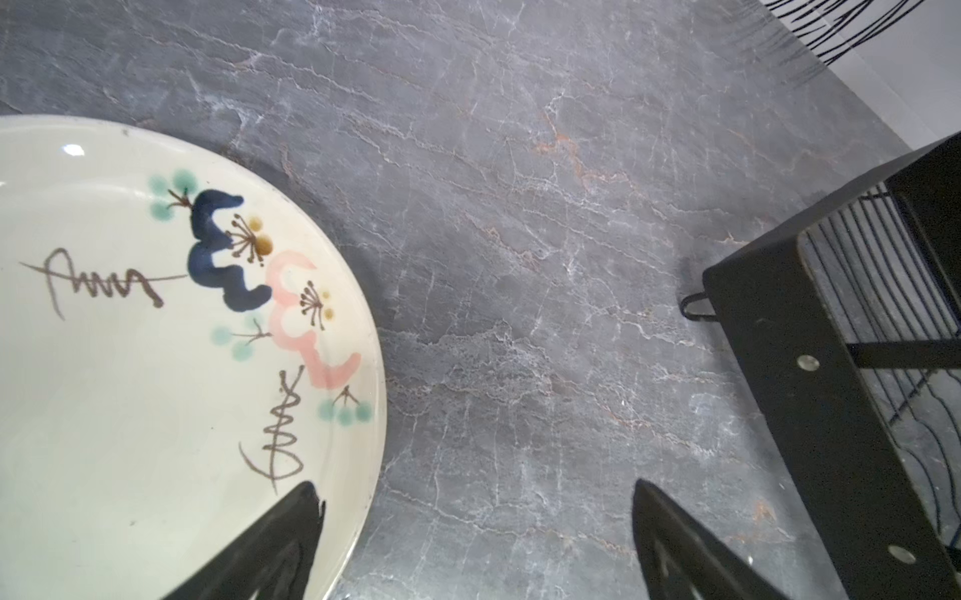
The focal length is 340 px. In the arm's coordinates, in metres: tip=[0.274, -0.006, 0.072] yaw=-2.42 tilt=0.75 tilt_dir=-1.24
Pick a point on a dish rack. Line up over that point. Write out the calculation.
Dish rack: pixel (799, 332)
Going straight down, the gripper lands at: (428, 449)
Error right in the image ~ 0.175 m
Error up in the image ~ 0.052 m
Image right, in the arm's axes = (cos(yaw), sin(yaw)) = (cos(-2.42), sin(-2.42)) = (-0.751, -0.661)
Image up, in the arm's axes = (-sin(yaw), cos(yaw)) = (0.661, -0.751)
Move = error right * image right + error up * image up = 0.175 * (-0.751, -0.661) + 0.052 * (0.661, -0.751) = (-0.097, -0.155) m
Goal = tip + move = (0.274, -0.006) + (-0.097, -0.155) = (0.177, -0.161) m
Length of the move = sqrt((-0.097)**2 + (-0.155)**2) = 0.183 m
Lined up before moving (within 0.02 m)? 0.183 >= 0.02, so no
